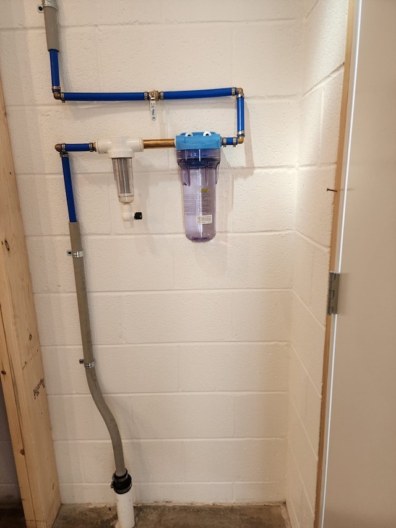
By my estimate, the blue pipe running down wall at x=68, y=187 is 4.3 ft from the camera.
The photo places the gray flexible hose at x=89, y=348 at a depth of 4.7 ft.
The clear water filter housing at x=199, y=182 has a depth from the camera of 4.3 ft.
In this image, the depth of the brass pipe fitting at x=158, y=143 is roughly 4.1 ft.
The blue filter housing cap at x=198, y=140 is at a depth of 4.0 ft.
The spot at x=267, y=28 and the spot at x=216, y=358 differ in depth, and the closer of them is the spot at x=267, y=28.
By my estimate, the blue pex pipe at x=104, y=96 is 4.1 ft from the camera.
